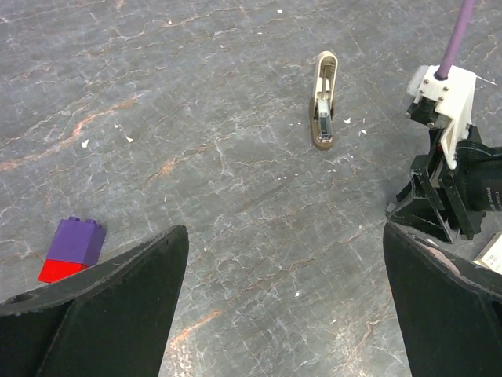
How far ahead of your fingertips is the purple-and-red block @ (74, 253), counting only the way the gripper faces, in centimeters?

7.0

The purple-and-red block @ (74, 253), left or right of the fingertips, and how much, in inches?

left by 7.6

